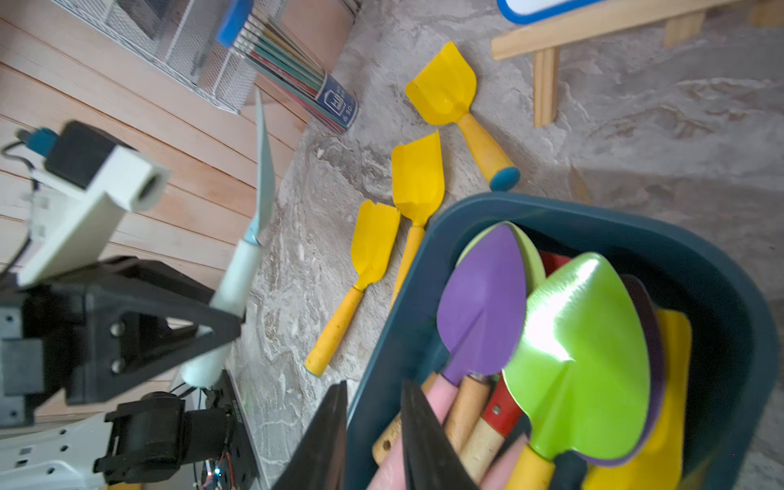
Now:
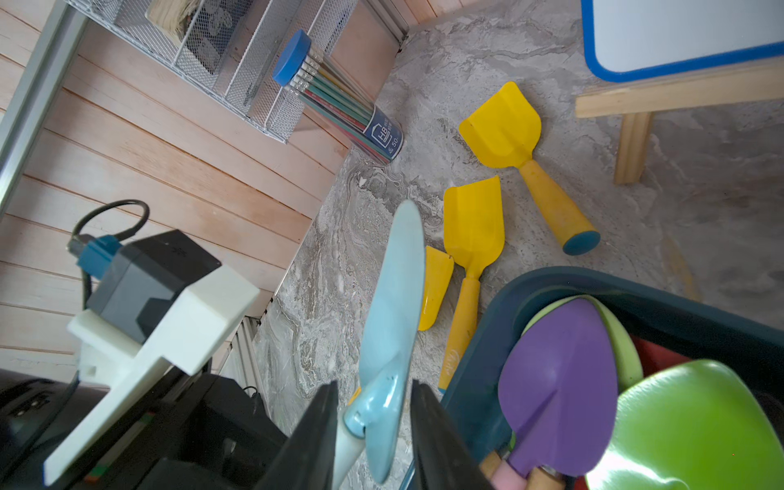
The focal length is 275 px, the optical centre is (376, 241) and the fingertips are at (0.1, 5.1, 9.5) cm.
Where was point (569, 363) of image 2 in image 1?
[492, 284]
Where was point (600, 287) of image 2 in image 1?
[515, 212]
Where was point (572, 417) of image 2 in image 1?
[493, 327]
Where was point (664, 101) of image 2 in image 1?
[557, 35]
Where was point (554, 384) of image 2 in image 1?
[482, 304]
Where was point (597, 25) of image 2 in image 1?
out of view
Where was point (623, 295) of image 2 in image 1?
[534, 216]
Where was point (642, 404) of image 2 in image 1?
[543, 297]
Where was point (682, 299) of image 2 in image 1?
[577, 205]
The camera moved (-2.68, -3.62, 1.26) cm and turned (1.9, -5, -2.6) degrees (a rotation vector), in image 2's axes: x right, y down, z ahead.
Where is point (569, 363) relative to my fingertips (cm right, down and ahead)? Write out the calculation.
Same point in image 1: (492, 284)
Lens distortion: small, but non-square pixels can throw off triangulation
Estimated depth: about 18.3 cm
Right of the camera: about 13.0 cm
Down from the camera: about 7.6 cm
From the fingertips = (right, down, depth) - fingertips = (13.0, 7.6, 18.3) - (0.1, 5.1, 9.5) = (12.9, 2.5, 8.8) cm
Between the fingers? no
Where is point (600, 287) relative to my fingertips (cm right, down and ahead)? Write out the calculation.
Same point in image 1: (515, 212)
Lens distortion: small, but non-square pixels can throw off triangulation
Estimated depth: about 16.9 cm
Right of the camera: about 13.9 cm
Down from the camera: about 2.7 cm
From the fingertips = (right, down, depth) - fingertips = (13.9, 2.7, 16.9) - (0.1, 5.1, 9.5) = (13.8, -2.4, 7.4) cm
Between the fingers? no
